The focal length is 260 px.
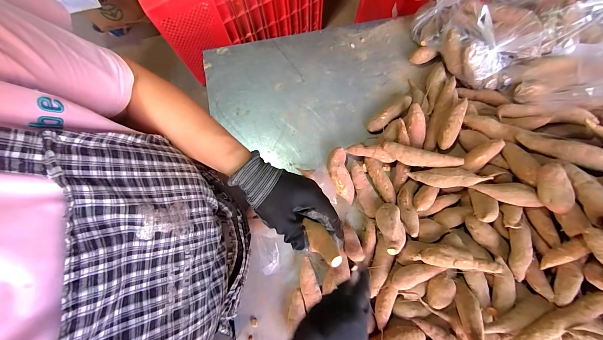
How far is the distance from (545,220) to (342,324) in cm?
40.0

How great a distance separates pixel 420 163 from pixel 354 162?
12.8cm

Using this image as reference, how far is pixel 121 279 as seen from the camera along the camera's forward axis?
0.216 m

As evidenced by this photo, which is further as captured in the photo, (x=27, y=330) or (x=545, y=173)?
(x=545, y=173)

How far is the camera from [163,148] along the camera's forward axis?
0.289 metres

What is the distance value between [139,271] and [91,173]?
0.312 feet

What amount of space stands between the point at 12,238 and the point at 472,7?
0.743 meters

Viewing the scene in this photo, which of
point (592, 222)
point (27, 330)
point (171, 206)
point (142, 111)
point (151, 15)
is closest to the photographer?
point (27, 330)

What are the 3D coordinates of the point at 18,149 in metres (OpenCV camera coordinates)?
(-0.184, -0.013, 0.169)

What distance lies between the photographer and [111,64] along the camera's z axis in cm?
28.0

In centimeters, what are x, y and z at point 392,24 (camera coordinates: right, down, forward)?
(22.9, -36.2, 65.0)

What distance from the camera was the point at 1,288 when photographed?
160mm

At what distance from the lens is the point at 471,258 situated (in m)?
0.439

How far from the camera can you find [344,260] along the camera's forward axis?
0.508 meters

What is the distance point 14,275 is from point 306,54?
2.038 feet

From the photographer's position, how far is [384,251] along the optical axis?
1.634 ft

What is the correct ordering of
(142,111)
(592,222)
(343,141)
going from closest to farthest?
(142,111)
(592,222)
(343,141)

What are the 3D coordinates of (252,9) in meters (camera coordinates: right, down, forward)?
(-0.228, -0.743, 1.208)

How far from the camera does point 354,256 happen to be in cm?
50.3

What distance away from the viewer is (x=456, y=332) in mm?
445

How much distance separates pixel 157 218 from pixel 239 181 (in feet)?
0.304

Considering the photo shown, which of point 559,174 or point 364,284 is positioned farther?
point 559,174

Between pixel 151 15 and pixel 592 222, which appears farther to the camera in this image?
pixel 151 15
